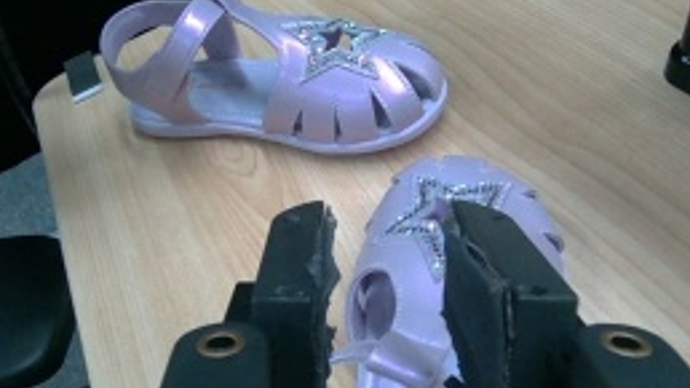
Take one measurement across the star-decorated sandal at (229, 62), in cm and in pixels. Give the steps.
Physical size ≈ 16.9 cm
Edges: (102, 48), (445, 86)
Apparent size = √((445 - 102)² + (86 - 48)²) = 345 px
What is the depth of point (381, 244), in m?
0.186
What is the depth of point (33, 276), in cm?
30.3
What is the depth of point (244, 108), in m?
0.298
